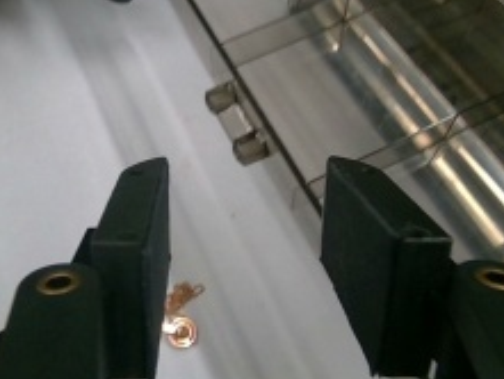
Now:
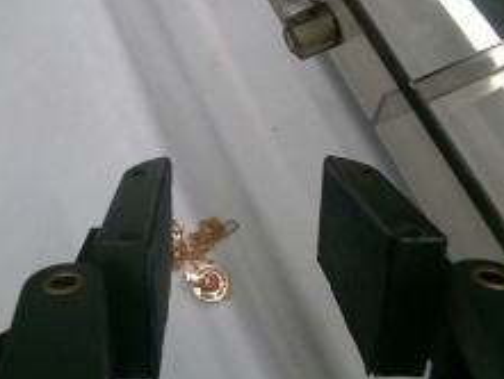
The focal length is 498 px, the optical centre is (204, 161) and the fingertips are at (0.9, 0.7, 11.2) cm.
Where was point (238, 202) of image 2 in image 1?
[204, 270]
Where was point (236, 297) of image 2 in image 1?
[202, 345]
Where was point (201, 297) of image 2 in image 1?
[175, 344]
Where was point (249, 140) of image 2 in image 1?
[213, 224]
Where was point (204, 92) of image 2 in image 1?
[179, 187]
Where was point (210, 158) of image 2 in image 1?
[184, 236]
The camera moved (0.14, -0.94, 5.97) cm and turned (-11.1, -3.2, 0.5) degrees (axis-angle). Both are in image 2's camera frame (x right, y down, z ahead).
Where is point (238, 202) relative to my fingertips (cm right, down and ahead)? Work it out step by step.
Match in image 1: (204, 270)
Lens distortion: small
With the camera's turn undone = (204, 270) rotated by (11.1, 3.2, -0.5) degrees = (232, 172)
Disparity in y = 172 − 202 = -30 px
Pixels from centre = 172 − 161 = 11 px
Depth = (focal length × move down − pixels from centre × move ahead) / disparity = (498 × (-0.94) − 11 × 5.97) / (-30) = (-468.12 − 65.67) / (-30) = -533.79 / (-30) = 17.8 cm
Right of the camera = (x − centre x) × depth / focal length = (238 − 204) × 17.8 / 498 = 1.2 cm
Down from the camera = (y − centre y) × depth / focal length = (202 − 161) × 17.8 / 498 = 1.5 cm
Offset = (right, down, depth) − fingertips = (1.2, 1.5, 17.8) − (0.9, 0.7, 11.2) = (0.3, 0.8, 6.6) cm
Between the fingers? no
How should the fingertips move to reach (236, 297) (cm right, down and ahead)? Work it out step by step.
Match in image 1: (202, 345)
Lens distortion: small
With the camera's turn undone = (202, 345) rotated by (11.1, 3.2, -0.5) degrees = (230, 242)
Disparity in y = 242 − 297 = -55 px
Pixels from centre = 242 − 161 = 81 px
Depth = (focal length × move down − pixels from centre × move ahead) / disparity = (498 × (-0.94) − 81 × 5.97) / (-55) = (-468.12 − 483.57) / (-55) = -951.69 / (-55) = 17.3 cm
Right of the camera = (x − centre x) × depth / focal length = (236 − 204) × 17.3 / 498 = 1.1 cm
Down from the camera = (y − centre y) × depth / focal length = (297 − 161) × 17.3 / 498 = 4.7 cm
Offset = (right, down, depth) − fingertips = (1.1, 4.7, 17.3) − (0.9, 0.7, 11.2) = (0.2, 4.0, 6.1) cm
Between the fingers? no
